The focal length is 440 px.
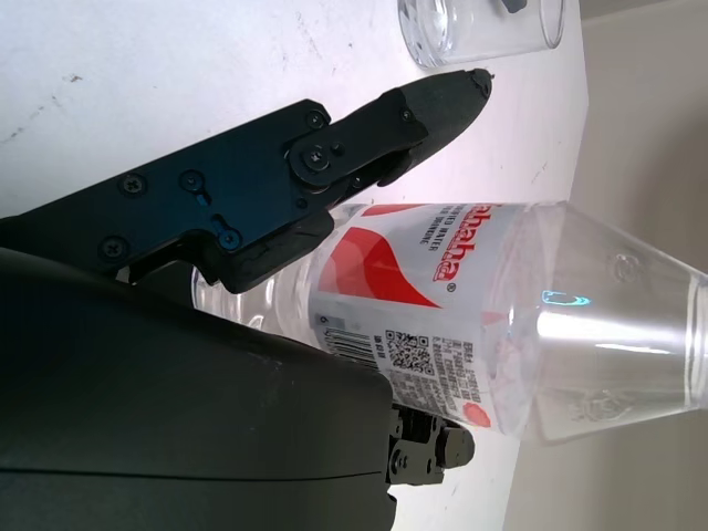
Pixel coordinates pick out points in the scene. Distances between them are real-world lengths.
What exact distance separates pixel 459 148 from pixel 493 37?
0.327ft

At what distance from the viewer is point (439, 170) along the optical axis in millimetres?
317

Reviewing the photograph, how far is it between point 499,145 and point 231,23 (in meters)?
0.326

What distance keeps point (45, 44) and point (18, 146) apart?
2.8 centimetres

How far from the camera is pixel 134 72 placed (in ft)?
0.437

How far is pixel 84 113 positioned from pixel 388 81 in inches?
6.88

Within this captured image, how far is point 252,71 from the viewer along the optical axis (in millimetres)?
172

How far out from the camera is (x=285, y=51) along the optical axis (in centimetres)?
18.6

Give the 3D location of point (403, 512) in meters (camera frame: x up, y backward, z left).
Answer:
(-0.169, -0.296, -0.027)

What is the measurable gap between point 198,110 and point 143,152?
0.089 ft

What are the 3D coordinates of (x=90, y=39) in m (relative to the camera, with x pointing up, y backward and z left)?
(0.065, -0.122, 0.078)

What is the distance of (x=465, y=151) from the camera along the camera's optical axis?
354 millimetres

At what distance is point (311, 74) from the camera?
0.657 feet

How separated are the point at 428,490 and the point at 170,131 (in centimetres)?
31.1

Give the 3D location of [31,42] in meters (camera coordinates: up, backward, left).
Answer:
(0.058, -0.111, 0.085)

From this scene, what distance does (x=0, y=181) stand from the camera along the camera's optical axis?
0.108 metres

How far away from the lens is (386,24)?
0.815 feet

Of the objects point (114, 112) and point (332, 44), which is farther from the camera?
point (332, 44)

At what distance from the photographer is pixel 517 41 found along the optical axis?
9.90 inches
